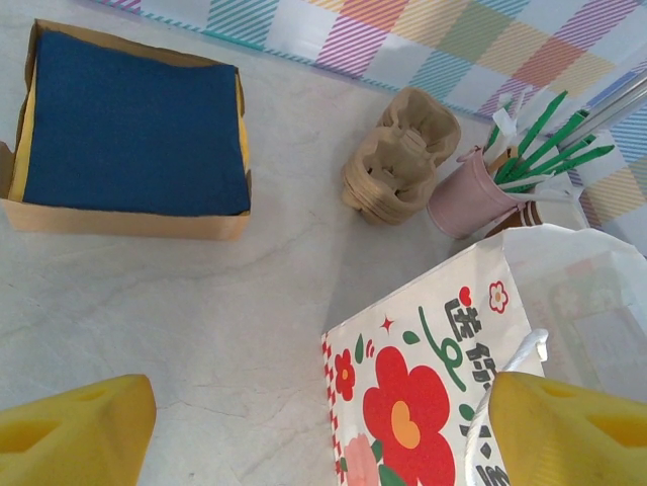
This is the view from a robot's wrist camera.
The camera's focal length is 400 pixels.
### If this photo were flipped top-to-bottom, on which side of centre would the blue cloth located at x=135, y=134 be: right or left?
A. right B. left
B

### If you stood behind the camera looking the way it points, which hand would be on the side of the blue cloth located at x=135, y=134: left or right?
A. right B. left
B

